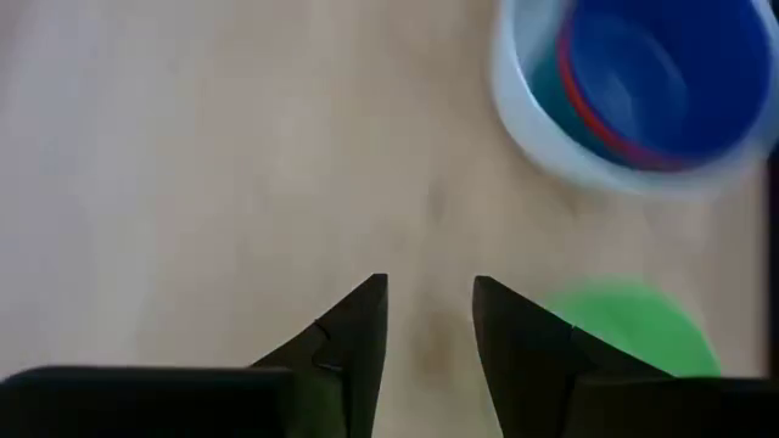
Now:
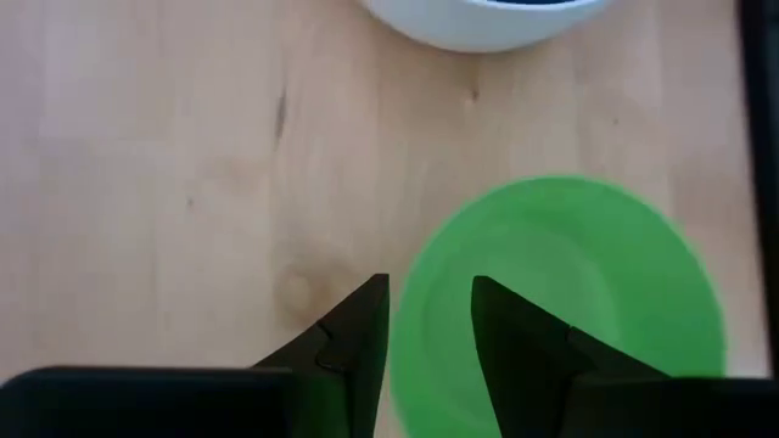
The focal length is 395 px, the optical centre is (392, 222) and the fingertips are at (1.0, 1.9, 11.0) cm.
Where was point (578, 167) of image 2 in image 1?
[641, 285]
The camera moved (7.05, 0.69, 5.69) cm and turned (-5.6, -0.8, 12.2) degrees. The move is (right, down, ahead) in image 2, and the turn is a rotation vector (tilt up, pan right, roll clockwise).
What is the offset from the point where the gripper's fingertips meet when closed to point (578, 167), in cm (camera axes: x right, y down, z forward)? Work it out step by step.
Match in image 1: (641, 285)
Lens distortion: small
Without the rotation = (641, 285) rotated by (5.6, 0.8, -12.2) degrees = (651, 192)
Shift in x = 651 - 578 = 73 px
Pixels from centre = 651 - 392 = 259 px
Depth = (focal length × move right - pixels from centre × move ahead) / shift = (395 × 7.05 - 259 × 5.69) / 73 = (2784.75 - 1473.71) / 73 = 1311.04 / 73 = 18.0 cm
Right of the camera = (x - centre x) × depth / focal length = (578 - 392) × 18.0 / 395 = 8.5 cm
Down from the camera = (y - centre y) × depth / focal length = (167 - 222) × 18.0 / 395 = -2.5 cm
Offset = (right, down, depth) - fingertips = (8.5, -2.5, 18.0) - (1.0, 1.9, 11.0) = (7.5, -4.4, 7.0) cm
Would closing now pinch that exact spot? no
